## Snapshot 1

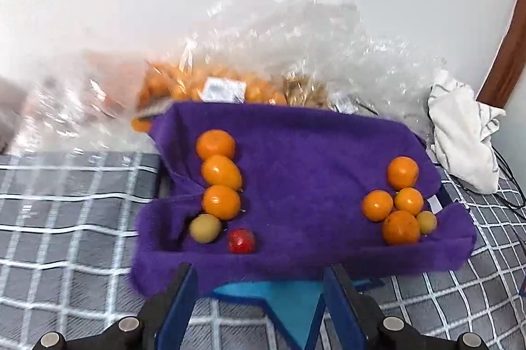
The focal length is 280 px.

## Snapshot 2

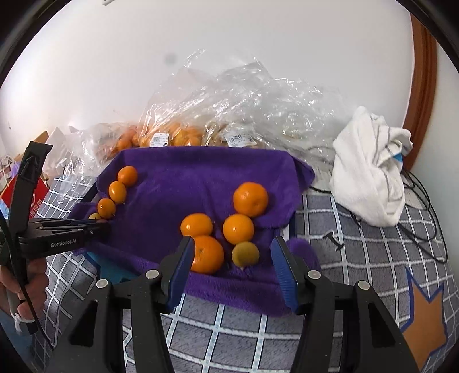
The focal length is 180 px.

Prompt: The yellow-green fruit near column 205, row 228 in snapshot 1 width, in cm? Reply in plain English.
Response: 2.6 cm

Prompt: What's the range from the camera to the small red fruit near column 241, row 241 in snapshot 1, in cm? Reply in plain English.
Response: It's 22.8 cm away.

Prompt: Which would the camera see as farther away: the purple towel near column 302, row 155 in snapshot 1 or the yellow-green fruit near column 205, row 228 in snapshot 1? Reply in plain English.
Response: The purple towel is farther.

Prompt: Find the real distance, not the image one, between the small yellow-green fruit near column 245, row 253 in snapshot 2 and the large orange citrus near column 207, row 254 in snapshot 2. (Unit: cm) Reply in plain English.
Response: About 3.6 cm.

